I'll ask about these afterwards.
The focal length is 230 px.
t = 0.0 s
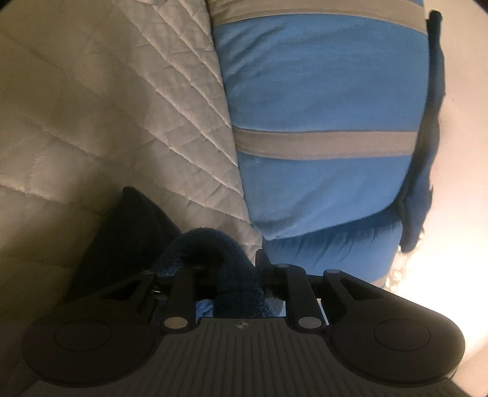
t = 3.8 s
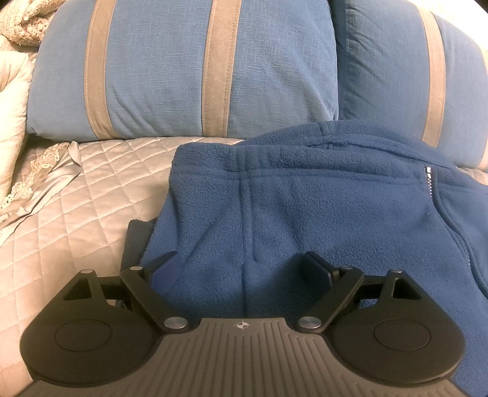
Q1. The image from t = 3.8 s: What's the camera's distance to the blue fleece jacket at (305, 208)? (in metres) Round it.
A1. 0.15

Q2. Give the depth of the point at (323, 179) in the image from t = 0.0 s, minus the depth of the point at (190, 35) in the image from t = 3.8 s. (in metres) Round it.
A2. 0.09

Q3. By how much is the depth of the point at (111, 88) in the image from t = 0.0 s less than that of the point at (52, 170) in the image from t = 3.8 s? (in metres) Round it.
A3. 0.15

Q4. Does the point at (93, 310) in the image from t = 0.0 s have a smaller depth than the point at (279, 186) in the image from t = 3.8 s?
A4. yes

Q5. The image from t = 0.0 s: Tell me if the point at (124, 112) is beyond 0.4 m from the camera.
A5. no

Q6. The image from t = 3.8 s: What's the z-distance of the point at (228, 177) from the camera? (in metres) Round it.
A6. 0.16

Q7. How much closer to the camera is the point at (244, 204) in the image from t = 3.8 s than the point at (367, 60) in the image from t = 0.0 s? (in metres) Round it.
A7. 0.06

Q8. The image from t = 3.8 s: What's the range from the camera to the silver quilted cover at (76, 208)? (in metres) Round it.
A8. 0.23

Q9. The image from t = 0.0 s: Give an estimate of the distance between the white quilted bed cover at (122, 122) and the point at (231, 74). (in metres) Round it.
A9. 0.19

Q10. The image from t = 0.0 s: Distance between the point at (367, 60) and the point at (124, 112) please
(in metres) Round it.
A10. 0.28

